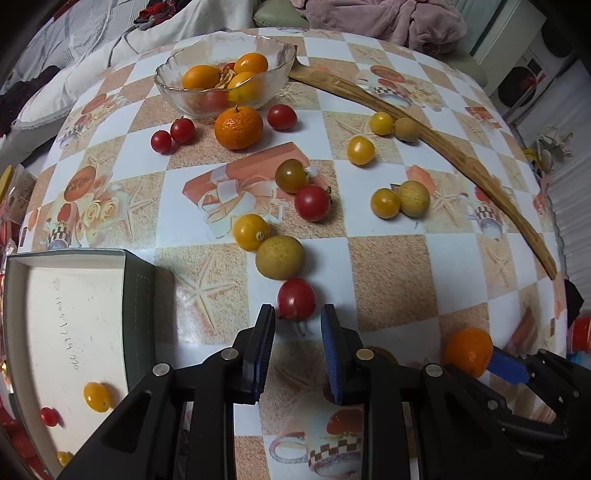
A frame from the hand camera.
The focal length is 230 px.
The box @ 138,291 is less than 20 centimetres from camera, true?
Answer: Yep
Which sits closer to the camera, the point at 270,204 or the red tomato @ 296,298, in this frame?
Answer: The red tomato @ 296,298
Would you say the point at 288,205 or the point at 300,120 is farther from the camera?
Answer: The point at 300,120
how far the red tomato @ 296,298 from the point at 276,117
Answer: ~13.7 centimetres
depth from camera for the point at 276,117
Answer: ~15.7 centimetres
